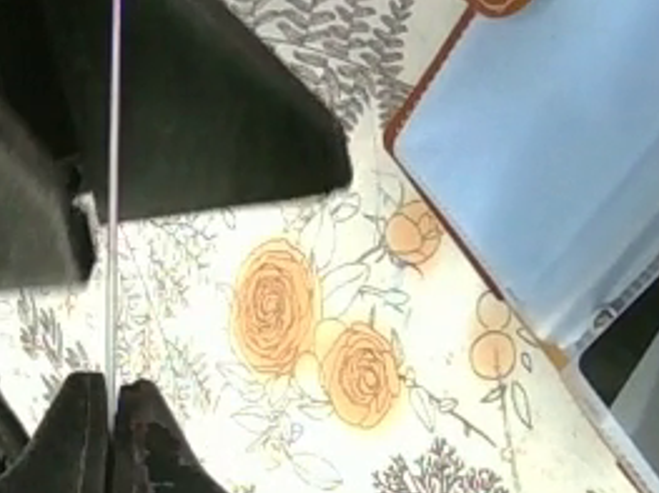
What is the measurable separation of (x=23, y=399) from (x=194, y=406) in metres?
0.12

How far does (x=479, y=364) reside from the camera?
0.843 feet

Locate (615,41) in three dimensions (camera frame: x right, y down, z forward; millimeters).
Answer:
(53, -40, 224)

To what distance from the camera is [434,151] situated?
25.6 cm

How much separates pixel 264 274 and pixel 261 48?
14.6cm

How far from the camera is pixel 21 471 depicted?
3.99 inches

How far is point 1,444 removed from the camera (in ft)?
1.42

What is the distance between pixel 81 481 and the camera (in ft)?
0.32

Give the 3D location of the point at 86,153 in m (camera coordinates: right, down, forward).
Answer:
(-0.049, -0.019, 0.212)

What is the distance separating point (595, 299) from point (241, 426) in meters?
0.13

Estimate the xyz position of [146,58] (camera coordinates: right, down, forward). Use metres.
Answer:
(-0.033, -0.033, 0.191)

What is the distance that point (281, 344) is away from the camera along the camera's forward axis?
309 millimetres

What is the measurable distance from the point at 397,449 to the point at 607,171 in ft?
0.29

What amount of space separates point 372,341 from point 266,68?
0.12 m

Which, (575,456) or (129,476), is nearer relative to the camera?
(129,476)

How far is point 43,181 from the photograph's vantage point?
0.14 metres

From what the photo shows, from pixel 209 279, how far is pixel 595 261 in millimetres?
144

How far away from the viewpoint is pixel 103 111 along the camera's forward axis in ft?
0.67

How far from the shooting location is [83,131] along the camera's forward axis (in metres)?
0.21
